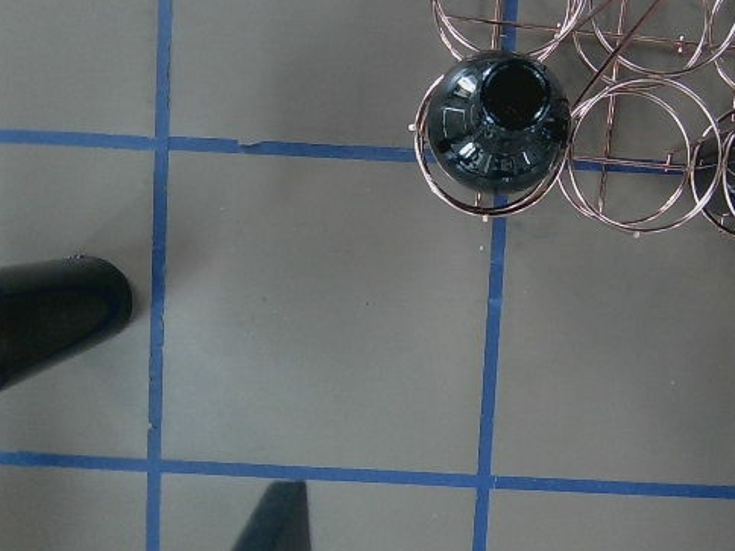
**In gripper terms, how much left/right and up/down until the tool tip points at the bottle near 498,117?**
Left: 0.1 cm and up: 9.1 cm

**The bottle near 498,117 — how far ahead of the fingertips along the approach axis?**
Roughly 9.8 cm

